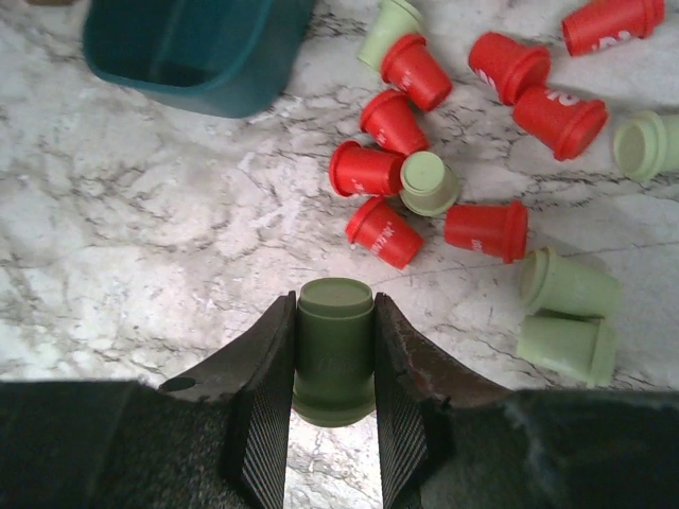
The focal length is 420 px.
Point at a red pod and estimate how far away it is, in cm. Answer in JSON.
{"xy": [567, 122], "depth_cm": 22.3}
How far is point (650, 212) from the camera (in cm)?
23.2
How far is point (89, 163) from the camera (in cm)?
38.3
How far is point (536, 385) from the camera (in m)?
0.237
